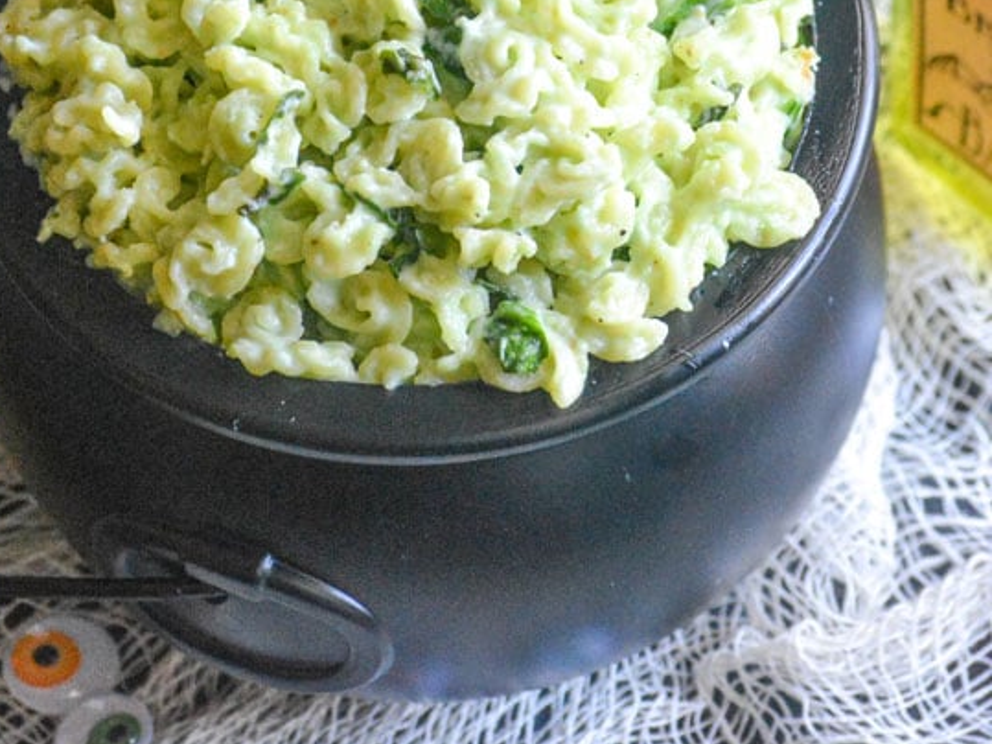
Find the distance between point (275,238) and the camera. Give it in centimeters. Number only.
50.9

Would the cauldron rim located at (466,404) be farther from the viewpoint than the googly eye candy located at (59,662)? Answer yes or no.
No.

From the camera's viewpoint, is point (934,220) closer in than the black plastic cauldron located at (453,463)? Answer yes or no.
No.

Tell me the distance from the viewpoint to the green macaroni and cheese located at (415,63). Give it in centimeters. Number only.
50.8

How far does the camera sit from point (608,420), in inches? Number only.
19.8

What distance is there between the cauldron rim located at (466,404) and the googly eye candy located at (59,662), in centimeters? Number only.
14.1

